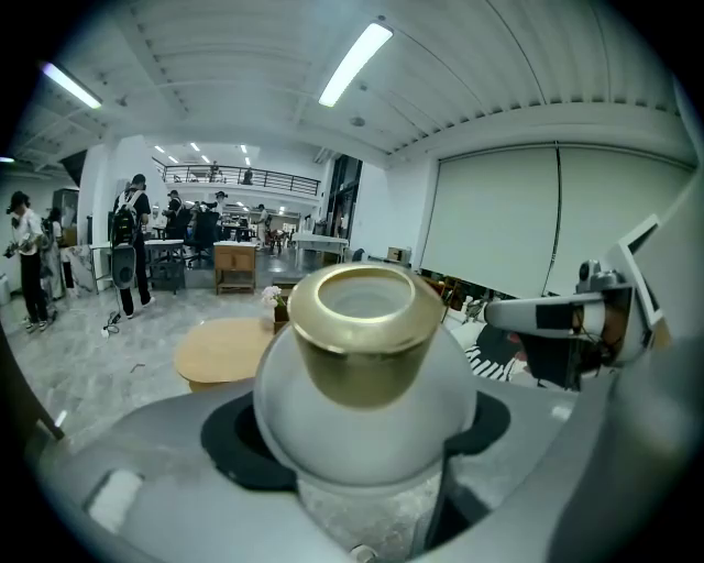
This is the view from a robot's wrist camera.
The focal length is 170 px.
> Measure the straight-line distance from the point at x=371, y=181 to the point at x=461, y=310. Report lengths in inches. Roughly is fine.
They're about 117 in apart.
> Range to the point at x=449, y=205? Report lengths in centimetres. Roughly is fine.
Estimated at 201 cm.
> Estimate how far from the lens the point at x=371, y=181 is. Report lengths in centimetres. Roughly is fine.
The depth is 315 cm.
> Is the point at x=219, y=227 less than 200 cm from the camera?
no
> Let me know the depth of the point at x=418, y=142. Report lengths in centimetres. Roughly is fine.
It's roughly 198 cm from the lens.
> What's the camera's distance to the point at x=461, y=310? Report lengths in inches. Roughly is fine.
70 in.
